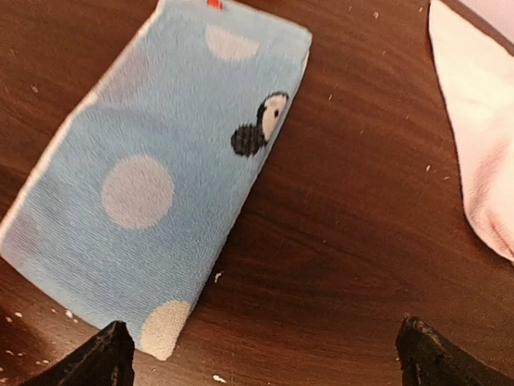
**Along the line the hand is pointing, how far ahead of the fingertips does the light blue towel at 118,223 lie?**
8.4 centimeters ahead.

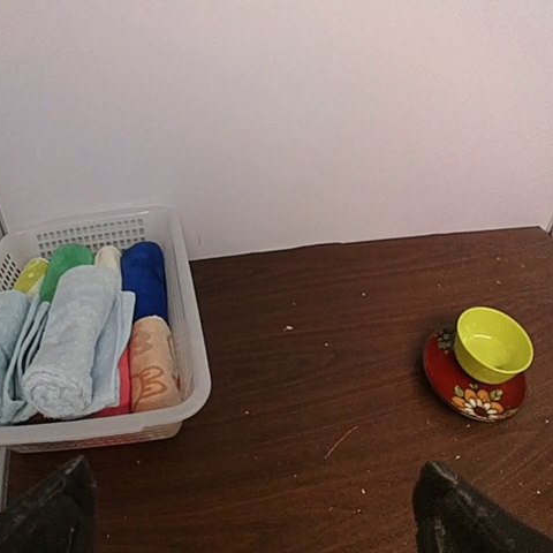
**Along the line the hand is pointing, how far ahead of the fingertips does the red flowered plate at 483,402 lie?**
25.5 centimeters ahead.

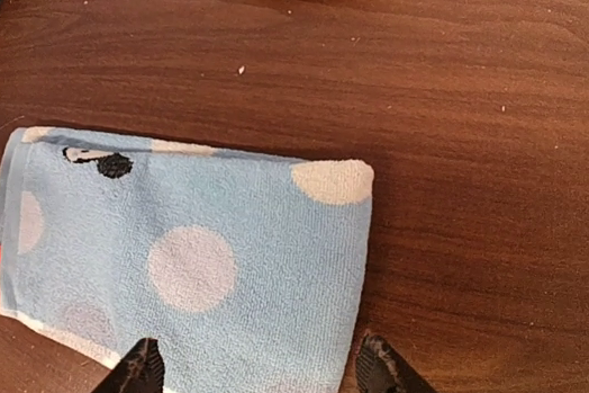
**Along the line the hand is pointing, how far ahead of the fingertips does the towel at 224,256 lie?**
8.2 centimeters ahead.

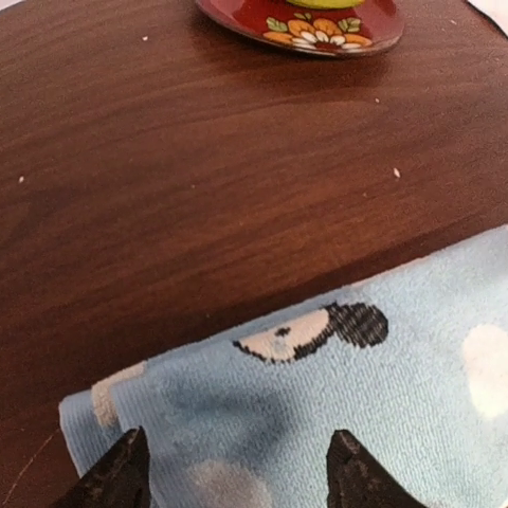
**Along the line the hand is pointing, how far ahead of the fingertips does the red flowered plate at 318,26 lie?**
18.6 centimeters ahead.

